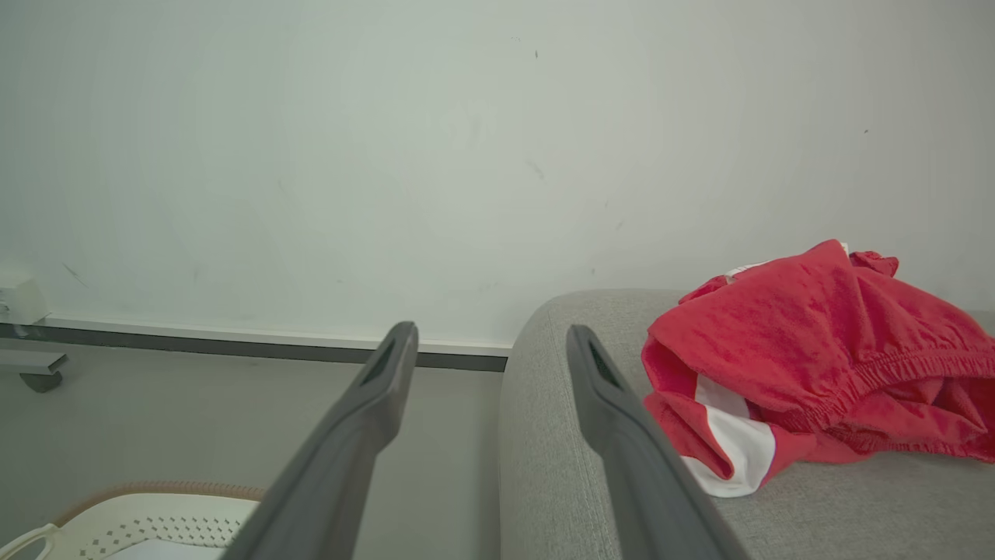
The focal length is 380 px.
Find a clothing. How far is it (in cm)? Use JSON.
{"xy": [824, 351], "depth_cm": 21.6}
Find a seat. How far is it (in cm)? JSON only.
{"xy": [560, 435], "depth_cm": 30.8}
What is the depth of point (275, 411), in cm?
70.6
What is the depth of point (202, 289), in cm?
74.3
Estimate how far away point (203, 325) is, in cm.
78.4
